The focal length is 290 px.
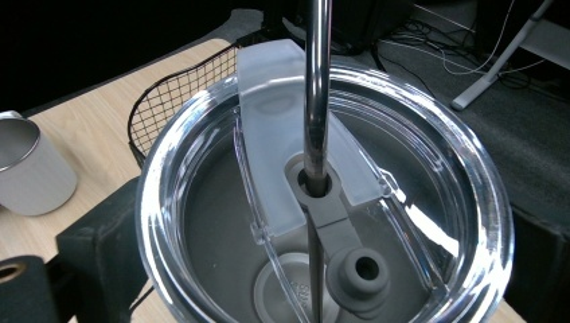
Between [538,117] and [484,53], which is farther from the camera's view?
[484,53]

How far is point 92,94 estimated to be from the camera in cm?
51.7

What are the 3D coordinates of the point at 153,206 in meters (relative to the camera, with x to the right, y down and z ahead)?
(-0.031, 0.011, 0.070)

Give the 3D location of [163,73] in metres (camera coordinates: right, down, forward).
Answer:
(-0.236, -0.171, 0.567)

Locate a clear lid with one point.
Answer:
(323, 202)

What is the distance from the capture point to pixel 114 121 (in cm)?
48.4

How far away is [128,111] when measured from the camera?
1.644ft

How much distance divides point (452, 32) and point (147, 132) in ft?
6.994

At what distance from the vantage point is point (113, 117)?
489 mm

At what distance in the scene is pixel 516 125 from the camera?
1462 mm

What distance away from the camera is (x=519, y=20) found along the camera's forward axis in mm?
1495

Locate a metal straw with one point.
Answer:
(316, 81)

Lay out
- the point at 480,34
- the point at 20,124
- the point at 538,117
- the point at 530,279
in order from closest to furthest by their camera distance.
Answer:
the point at 530,279 → the point at 20,124 → the point at 538,117 → the point at 480,34

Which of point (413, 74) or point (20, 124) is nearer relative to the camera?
point (20, 124)

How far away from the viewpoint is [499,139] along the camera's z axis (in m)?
1.396

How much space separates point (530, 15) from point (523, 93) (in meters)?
0.410

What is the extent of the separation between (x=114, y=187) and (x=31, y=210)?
9.4 cm

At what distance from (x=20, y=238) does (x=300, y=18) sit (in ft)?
5.449

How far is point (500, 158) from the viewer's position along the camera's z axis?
4.357ft
